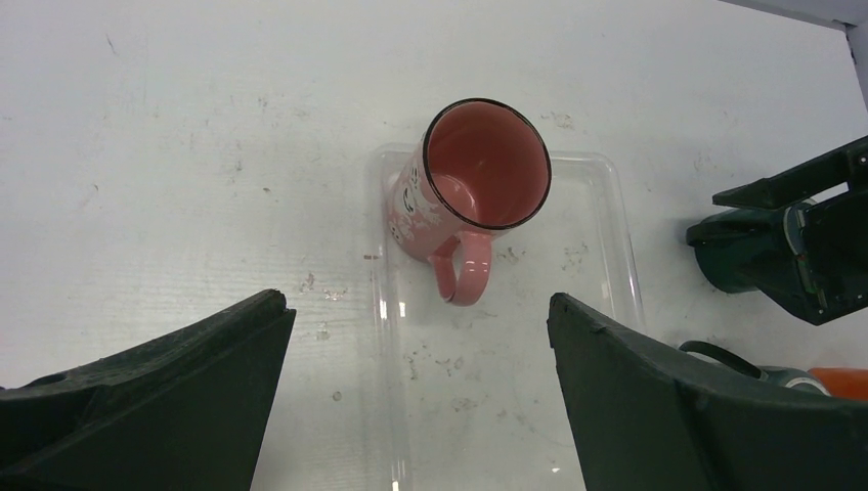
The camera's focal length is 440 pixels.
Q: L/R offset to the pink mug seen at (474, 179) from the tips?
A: To line the gripper up with the pink mug seen at (474, 179), it needs to move 3.8 centimeters to the right.
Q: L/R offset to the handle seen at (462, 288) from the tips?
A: To line the gripper up with the handle seen at (462, 288), it needs to move 2.3 centimeters to the right.
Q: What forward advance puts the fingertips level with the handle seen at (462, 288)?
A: Ignoring sideways offset, the handle seen at (462, 288) is ahead of the fingertips along the gripper's pointing direction by 7.1 centimeters.
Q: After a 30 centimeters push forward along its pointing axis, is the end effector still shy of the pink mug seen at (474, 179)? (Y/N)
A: N
